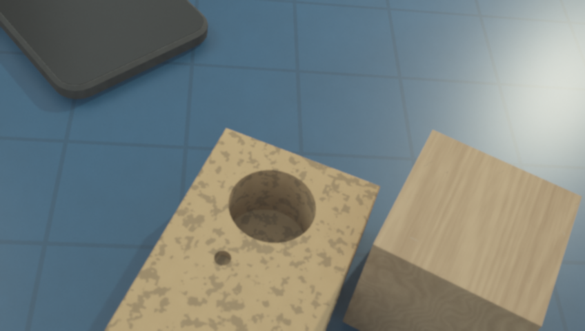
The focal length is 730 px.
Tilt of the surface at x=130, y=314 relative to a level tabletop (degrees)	0
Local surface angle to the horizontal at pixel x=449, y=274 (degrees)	0
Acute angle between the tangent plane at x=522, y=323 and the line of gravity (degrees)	0
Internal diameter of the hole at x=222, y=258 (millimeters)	6
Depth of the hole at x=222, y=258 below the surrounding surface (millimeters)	3
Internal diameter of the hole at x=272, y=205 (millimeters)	30
